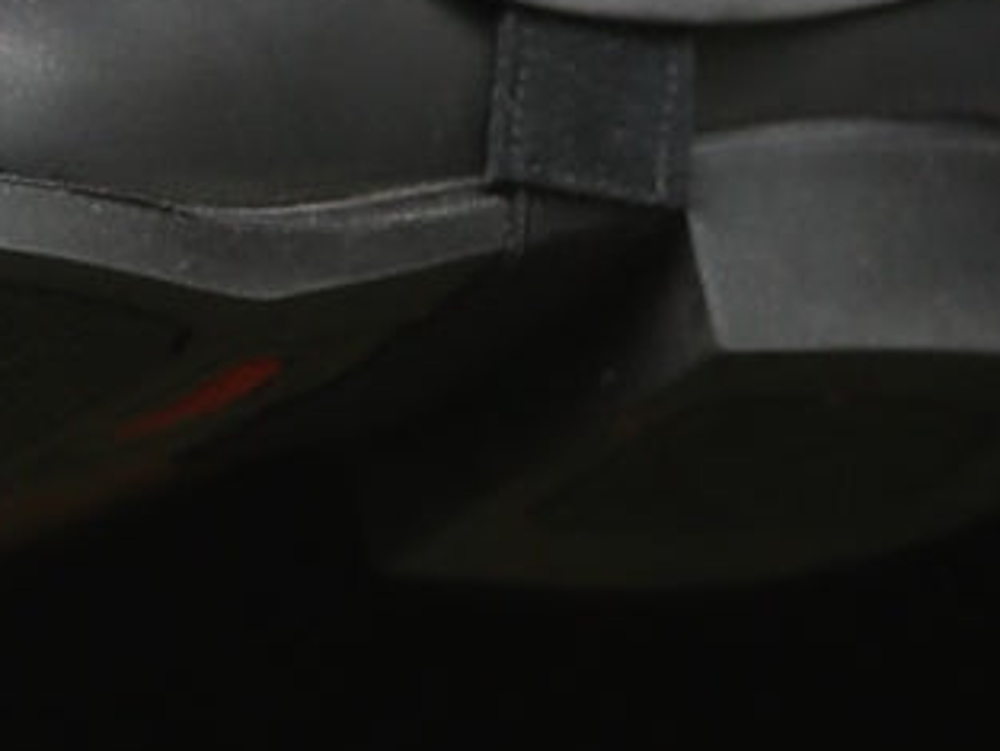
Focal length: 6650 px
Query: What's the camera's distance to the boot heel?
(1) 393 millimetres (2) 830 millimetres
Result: (2)
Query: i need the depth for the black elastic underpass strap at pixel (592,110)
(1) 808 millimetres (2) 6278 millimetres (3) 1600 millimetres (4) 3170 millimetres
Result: (1)
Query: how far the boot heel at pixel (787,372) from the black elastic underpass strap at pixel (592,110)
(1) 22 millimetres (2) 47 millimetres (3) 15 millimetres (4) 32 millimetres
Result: (2)
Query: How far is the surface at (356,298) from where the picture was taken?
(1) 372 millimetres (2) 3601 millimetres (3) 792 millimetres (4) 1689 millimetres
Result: (3)
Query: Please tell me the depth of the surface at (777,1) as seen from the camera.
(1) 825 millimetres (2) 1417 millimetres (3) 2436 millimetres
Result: (1)
